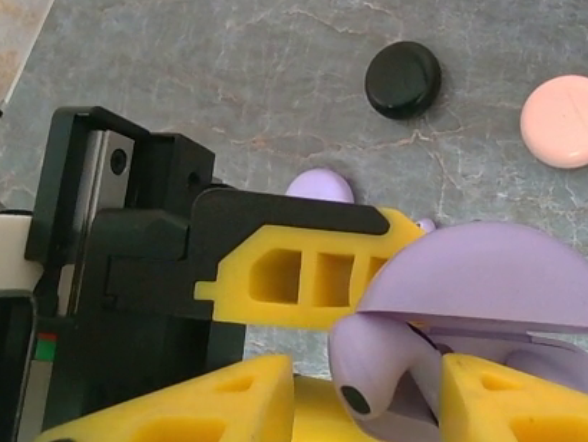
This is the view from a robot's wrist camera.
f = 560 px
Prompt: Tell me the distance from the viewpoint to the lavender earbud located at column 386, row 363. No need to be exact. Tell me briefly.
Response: The lavender earbud located at column 386, row 363 sits about 4 in away.

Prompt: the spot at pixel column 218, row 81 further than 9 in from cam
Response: Yes.

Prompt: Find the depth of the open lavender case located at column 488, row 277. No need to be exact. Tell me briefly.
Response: 3 in from the camera.

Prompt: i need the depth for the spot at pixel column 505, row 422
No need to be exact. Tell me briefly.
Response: I'd estimate 3 in.

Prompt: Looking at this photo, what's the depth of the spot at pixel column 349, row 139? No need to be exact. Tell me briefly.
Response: Somewhere near 15 in.

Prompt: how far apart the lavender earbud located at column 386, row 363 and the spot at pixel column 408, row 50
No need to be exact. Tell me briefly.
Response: 11 in

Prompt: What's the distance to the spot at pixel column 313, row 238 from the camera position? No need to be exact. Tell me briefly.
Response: Roughly 4 in from the viewpoint.

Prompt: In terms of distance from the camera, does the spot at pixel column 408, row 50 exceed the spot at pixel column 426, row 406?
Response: Yes.

